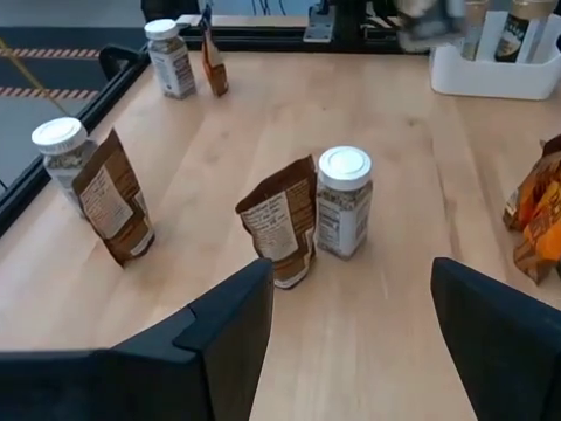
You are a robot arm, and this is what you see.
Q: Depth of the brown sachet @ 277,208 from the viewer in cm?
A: 30.3
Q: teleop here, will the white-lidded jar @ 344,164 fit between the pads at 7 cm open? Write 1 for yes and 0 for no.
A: 1
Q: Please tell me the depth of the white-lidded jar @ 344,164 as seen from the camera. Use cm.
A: 31.6
